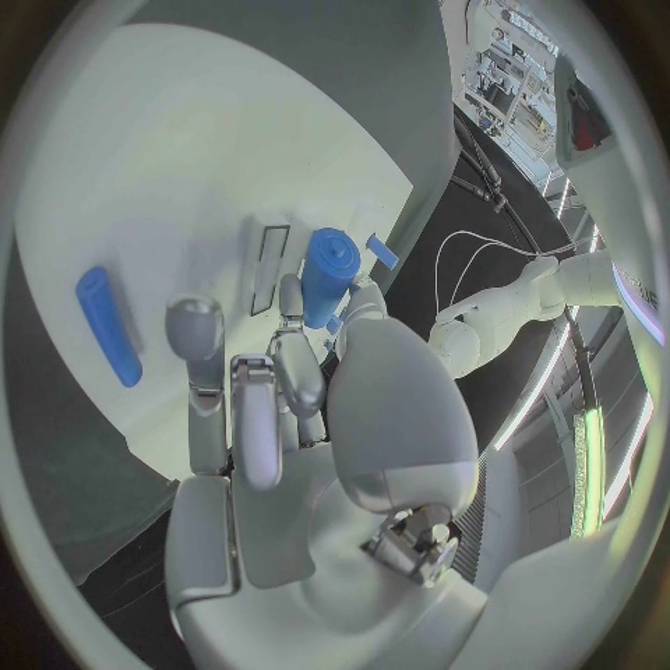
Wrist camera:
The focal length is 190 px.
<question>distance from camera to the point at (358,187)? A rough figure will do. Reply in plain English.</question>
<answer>It's 0.15 m away.</answer>
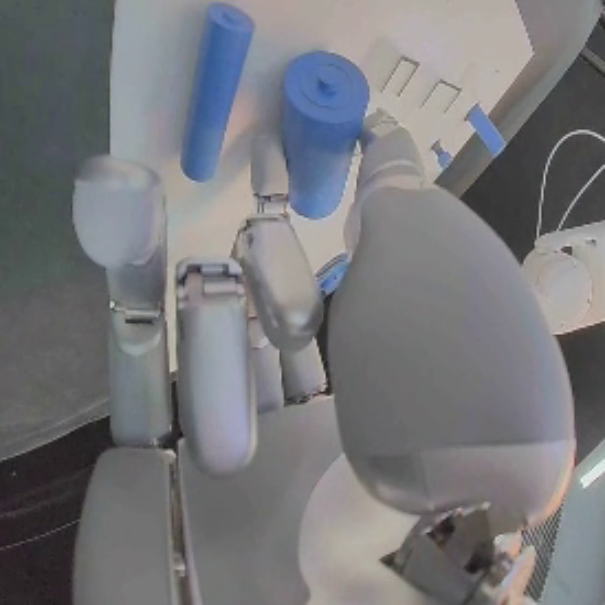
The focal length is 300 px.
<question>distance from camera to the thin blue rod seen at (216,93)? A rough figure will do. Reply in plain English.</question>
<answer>It's 0.07 m away.</answer>
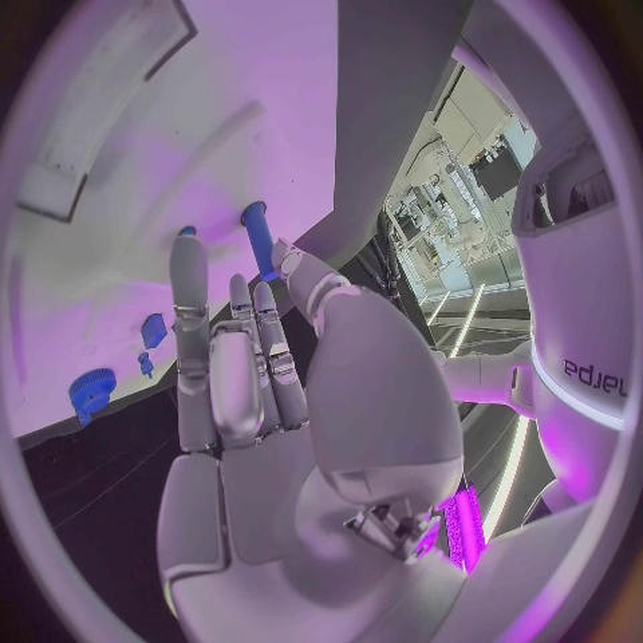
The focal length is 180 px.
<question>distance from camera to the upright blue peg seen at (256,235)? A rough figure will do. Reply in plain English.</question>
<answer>It's 0.11 m away.</answer>
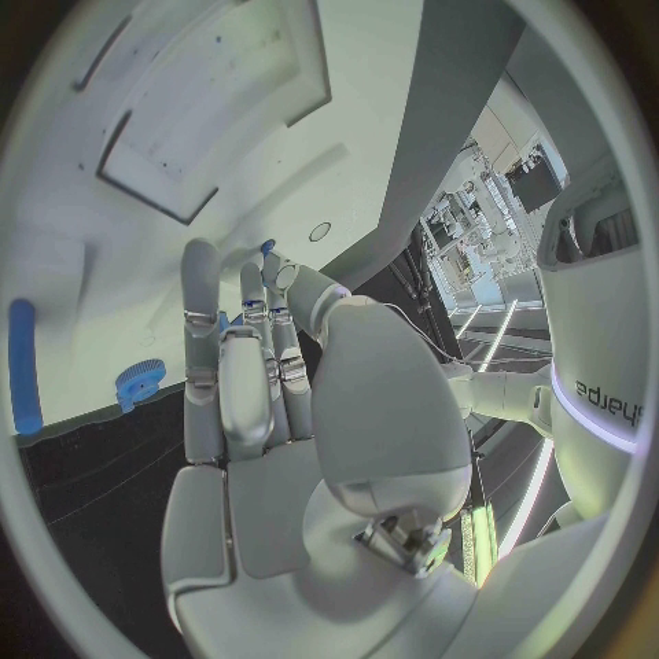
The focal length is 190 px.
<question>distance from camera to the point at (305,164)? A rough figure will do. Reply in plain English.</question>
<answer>It's 0.09 m away.</answer>
